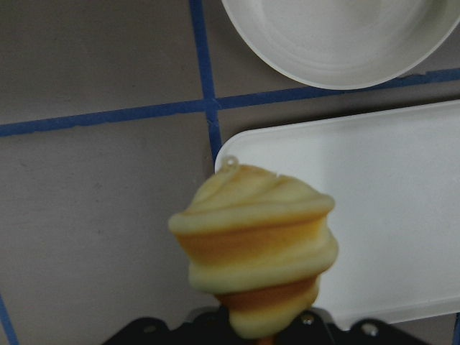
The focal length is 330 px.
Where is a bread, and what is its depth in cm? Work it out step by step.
Position in the image: (256, 238)
Opposite edges: (203, 184), (316, 297)
Size in pixels = √((316 - 203)² + (297 - 184)²) = 160 px
Real size ≈ 5.3 cm
Depth = focal length × real size / size in pixels = 330 × 5.3 / 160 = 10.9 cm
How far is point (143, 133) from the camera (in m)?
0.29
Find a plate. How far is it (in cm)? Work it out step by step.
Position in the image: (339, 44)
Opposite edges: (248, 44), (439, 44)
Size in pixels = 439 - 248 = 191 px
Real size ≈ 14.7 cm
Depth = focal length × real size / size in pixels = 330 × 14.7 / 191 = 25.4 cm
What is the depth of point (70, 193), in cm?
30.5
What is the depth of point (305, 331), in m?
0.11
